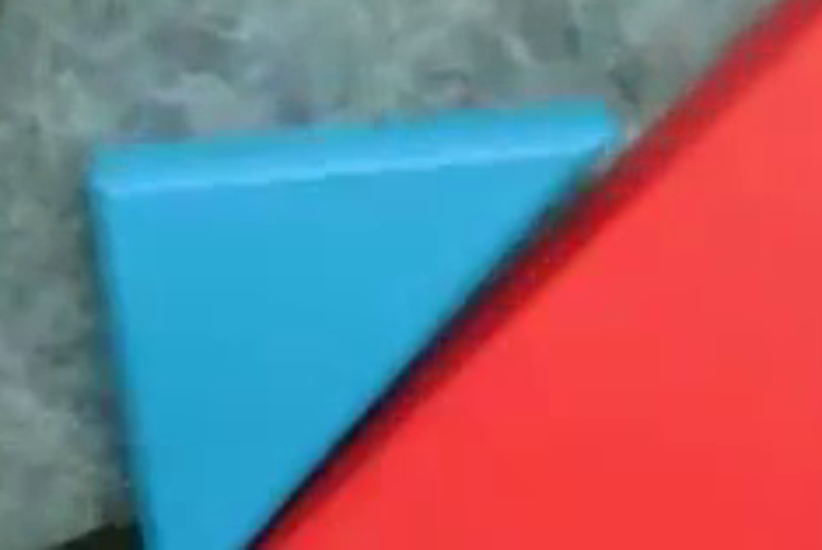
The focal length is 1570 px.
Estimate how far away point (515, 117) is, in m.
0.105
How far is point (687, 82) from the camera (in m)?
0.109
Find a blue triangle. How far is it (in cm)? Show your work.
Position in the image: (278, 267)
Edge pixels: (142, 149), (394, 377)
Span in pixels = √((394 − 142)² + (377 − 149)²) = 340 px
Real span ≈ 2.3 cm
Distance from the camera = focal length × real span ÷ span in pixels = 1570 × 2.3 ÷ 340 = 10.6 cm
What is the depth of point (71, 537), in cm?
11.9
